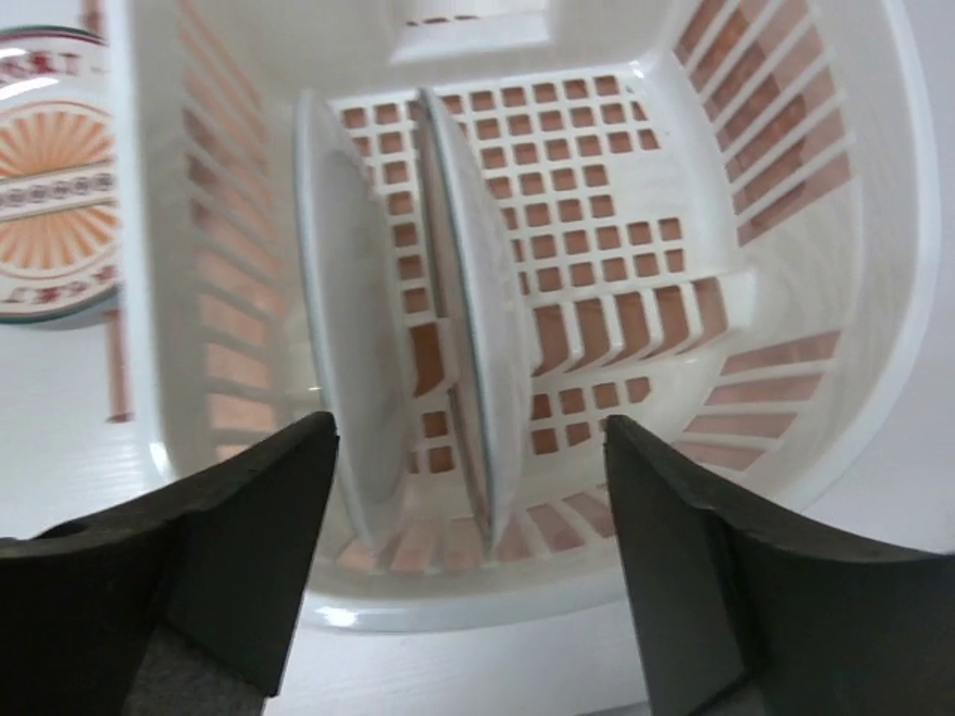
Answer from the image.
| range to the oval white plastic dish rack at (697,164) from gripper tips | 313 mm |
